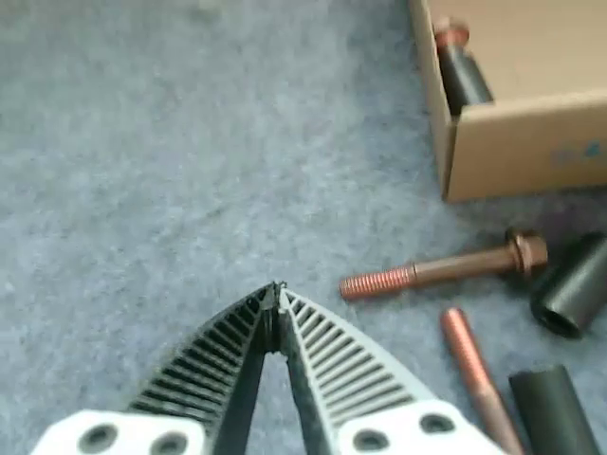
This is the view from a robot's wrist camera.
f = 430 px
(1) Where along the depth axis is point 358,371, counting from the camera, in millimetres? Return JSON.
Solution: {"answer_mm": 91}
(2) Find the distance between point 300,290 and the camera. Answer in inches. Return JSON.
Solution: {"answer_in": 7}
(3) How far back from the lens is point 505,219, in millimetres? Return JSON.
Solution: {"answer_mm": 171}
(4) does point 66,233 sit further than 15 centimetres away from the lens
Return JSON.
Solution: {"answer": true}
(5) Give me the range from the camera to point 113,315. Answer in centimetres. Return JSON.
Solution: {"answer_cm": 20}
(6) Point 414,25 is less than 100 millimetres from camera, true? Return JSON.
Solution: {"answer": false}
